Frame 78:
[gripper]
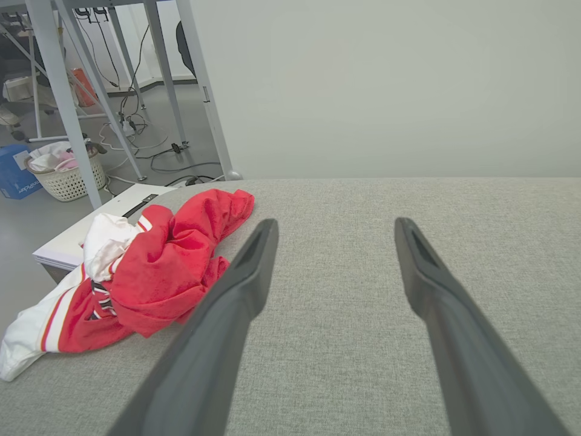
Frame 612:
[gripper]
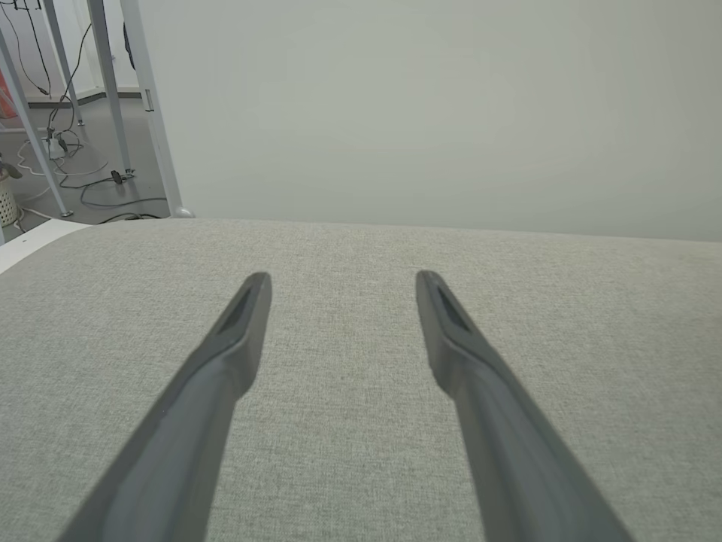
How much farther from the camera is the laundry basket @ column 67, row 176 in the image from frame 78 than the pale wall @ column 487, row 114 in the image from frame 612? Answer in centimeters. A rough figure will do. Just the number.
67
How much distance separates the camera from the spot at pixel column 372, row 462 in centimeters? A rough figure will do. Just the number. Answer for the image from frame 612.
19
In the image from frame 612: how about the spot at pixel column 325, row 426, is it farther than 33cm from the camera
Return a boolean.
False
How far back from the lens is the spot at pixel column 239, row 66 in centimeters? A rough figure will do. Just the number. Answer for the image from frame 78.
61
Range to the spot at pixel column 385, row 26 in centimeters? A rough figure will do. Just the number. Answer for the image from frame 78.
50
